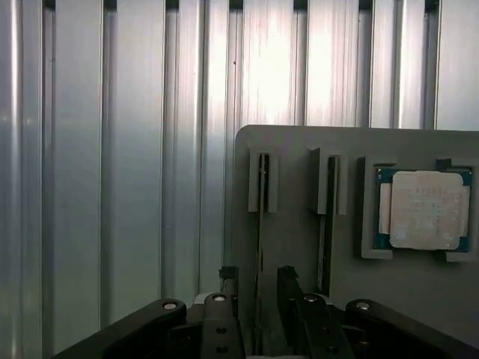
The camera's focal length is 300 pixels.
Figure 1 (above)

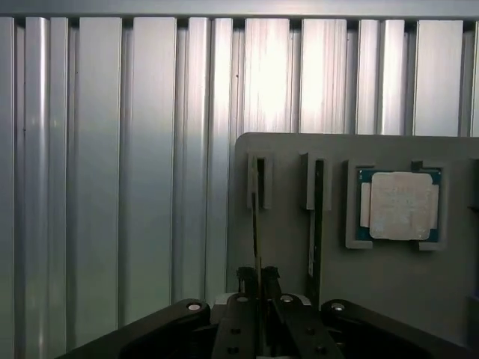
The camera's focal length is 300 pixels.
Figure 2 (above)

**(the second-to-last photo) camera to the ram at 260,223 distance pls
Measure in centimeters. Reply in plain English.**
The distance between the lens and the ram at 260,223 is 15.7 centimeters.

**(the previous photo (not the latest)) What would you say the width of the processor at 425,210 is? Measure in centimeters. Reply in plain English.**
The processor at 425,210 is roughly 5.0 centimeters across.

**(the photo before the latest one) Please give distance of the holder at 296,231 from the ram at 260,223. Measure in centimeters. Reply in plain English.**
The distance of the holder at 296,231 from the ram at 260,223 is about 3.0 centimeters.

